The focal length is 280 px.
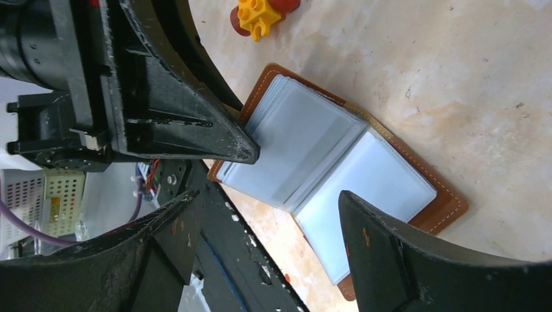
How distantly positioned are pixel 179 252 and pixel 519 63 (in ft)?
0.592

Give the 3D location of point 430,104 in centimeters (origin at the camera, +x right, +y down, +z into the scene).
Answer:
(9.0, -3.1, 16.4)

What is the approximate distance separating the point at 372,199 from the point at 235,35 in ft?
0.715

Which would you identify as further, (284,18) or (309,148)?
(284,18)

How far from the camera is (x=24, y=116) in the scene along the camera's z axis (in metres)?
0.292

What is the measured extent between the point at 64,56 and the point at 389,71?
7.28 inches

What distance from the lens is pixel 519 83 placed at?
0.136m

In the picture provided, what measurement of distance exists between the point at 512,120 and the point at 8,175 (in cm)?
86.8

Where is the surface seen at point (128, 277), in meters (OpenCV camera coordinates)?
(-0.040, 0.032, 0.075)

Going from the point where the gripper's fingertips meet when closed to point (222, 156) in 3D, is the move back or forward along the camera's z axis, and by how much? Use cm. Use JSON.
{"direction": "forward", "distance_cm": 3.0}

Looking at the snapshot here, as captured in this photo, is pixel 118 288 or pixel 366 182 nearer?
pixel 118 288

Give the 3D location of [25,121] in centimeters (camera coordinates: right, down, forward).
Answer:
(-26.3, -3.8, 29.1)

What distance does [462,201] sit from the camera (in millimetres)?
151

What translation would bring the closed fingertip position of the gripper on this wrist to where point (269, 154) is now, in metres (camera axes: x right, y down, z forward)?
(-0.001, -0.023, 0.041)

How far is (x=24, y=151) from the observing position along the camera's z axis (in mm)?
282

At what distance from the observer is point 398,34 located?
17.6 cm

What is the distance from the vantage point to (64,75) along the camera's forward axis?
159 millimetres

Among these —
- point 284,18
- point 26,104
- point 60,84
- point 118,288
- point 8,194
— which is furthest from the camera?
point 8,194

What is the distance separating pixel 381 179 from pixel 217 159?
0.103 meters

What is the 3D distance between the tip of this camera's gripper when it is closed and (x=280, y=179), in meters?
0.054

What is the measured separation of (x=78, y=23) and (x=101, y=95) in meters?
0.038

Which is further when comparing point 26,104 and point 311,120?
point 26,104

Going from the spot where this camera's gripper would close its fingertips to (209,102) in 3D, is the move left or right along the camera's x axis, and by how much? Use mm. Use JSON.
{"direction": "left", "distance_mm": 34}

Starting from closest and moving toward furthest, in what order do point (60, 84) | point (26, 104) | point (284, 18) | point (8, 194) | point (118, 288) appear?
point (118, 288)
point (60, 84)
point (284, 18)
point (26, 104)
point (8, 194)

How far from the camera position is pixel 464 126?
0.499ft

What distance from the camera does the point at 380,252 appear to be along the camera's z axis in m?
0.092

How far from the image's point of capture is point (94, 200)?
0.656 meters
